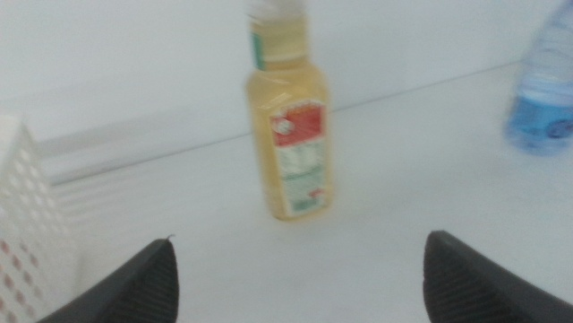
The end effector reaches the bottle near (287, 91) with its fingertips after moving 0.003 m left, 0.010 m up and 0.194 m forward.
